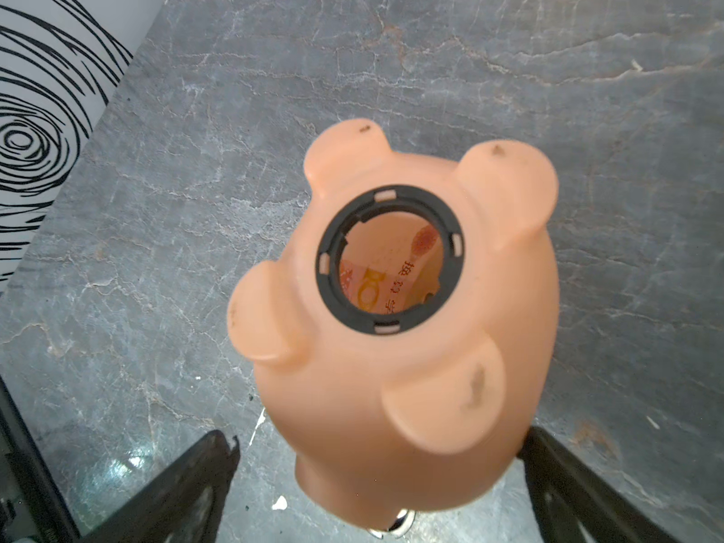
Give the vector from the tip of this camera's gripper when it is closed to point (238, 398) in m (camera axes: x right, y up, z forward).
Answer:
(-0.087, -0.029, 0.113)

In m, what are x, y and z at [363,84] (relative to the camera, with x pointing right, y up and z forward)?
(0.001, 0.123, 0.214)

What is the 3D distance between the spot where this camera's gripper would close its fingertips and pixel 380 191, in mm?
74

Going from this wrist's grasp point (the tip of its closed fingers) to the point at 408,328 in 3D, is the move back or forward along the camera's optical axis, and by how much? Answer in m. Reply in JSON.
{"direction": "back", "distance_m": 0.018}

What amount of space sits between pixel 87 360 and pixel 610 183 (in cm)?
39.6

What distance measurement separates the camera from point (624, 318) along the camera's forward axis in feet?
0.455

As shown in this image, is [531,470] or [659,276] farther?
[659,276]

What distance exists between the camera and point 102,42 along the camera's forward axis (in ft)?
1.155

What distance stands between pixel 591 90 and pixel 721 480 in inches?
7.00

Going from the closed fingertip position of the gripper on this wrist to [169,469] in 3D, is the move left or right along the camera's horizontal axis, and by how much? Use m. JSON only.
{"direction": "left", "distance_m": 0.052}

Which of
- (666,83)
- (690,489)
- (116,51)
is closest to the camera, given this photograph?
(690,489)

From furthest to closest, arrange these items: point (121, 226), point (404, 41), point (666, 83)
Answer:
point (121, 226)
point (404, 41)
point (666, 83)

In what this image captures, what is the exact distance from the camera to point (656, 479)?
12.6cm

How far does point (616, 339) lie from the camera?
0.455 ft

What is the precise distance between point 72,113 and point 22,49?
0.061m

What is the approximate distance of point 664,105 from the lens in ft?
0.481

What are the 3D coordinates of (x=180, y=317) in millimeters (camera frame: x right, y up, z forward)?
(-139, -33, 239)

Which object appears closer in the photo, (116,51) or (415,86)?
(415,86)

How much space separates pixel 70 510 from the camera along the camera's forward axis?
247 millimetres

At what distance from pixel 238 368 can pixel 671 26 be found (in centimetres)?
31.1

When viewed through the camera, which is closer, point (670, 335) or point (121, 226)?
point (670, 335)

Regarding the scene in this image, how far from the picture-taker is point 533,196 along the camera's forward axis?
0.246ft

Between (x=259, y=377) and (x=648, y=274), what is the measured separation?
6.87 inches

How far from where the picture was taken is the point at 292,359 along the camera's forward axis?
7.9 centimetres

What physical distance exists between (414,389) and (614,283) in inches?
5.33

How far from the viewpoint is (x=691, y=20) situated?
14.8 centimetres

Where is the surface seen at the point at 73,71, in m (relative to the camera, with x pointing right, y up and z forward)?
(-0.317, 0.205, 0.347)
